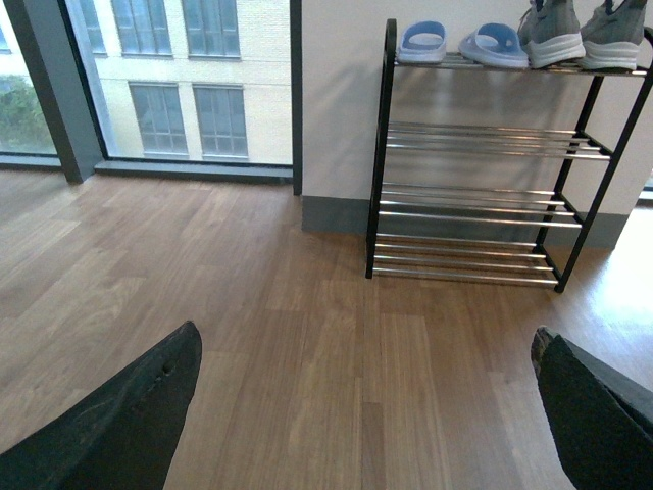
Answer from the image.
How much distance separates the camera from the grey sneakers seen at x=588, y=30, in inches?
around 29.6 in
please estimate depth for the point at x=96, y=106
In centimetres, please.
around 159.5 cm
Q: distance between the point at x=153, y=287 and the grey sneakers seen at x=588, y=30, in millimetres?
around 1046 mm
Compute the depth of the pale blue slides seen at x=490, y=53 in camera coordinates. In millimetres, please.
around 769 mm
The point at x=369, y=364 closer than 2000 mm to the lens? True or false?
true
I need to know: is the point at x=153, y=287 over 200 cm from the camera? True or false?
false
